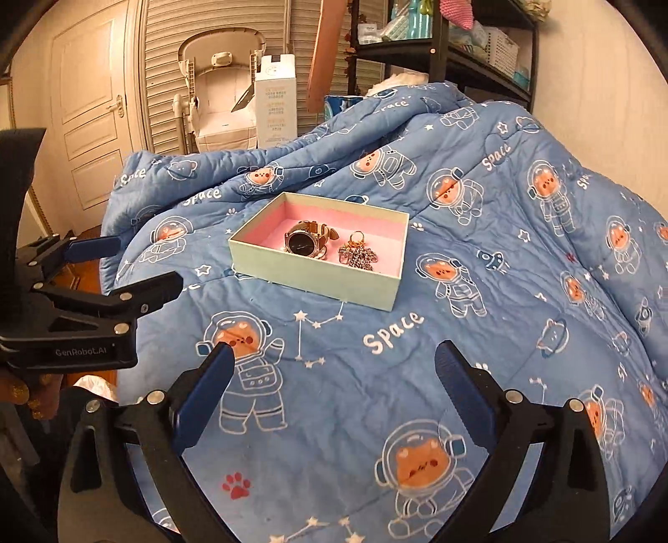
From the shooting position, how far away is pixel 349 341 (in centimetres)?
24.1

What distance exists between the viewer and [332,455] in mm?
157

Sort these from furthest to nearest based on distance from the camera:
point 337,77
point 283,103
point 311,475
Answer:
point 337,77
point 283,103
point 311,475

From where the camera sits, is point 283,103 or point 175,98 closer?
point 283,103

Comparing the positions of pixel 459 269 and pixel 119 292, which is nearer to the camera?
pixel 119 292

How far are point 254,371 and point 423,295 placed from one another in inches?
7.97

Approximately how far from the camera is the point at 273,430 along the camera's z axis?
0.552 ft

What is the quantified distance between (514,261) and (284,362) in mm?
374

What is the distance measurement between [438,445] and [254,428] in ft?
0.49

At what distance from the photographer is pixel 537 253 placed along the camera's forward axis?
0.34m

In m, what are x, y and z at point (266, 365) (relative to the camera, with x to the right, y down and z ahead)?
(-0.060, 0.086, 0.214)

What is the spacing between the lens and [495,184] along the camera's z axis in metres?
0.36

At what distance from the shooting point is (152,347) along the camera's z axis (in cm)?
20.5

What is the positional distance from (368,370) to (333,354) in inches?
1.41

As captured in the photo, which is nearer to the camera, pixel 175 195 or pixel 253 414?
pixel 253 414

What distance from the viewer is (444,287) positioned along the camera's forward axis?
0.30 metres

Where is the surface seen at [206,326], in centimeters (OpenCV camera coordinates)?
(-13.1, 5.8, 23.8)

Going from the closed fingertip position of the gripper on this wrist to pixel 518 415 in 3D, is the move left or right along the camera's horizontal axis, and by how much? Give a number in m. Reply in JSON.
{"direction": "right", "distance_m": 0.056}

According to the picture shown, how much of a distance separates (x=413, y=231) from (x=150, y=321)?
0.39 meters

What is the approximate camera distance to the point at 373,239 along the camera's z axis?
1.255ft

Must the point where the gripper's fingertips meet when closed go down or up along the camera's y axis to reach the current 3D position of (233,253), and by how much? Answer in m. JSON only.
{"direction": "up", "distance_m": 0.056}

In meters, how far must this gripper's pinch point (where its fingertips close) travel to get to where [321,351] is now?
0.11

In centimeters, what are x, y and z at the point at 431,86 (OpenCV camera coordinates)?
(23.9, -44.6, 47.7)

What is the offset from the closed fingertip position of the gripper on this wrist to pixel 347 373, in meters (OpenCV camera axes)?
(0.012, 0.055, 0.085)

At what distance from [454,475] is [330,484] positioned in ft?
0.33

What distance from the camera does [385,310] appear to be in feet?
0.89

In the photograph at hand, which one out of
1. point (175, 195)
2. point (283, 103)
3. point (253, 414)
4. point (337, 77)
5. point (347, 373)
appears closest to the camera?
point (253, 414)
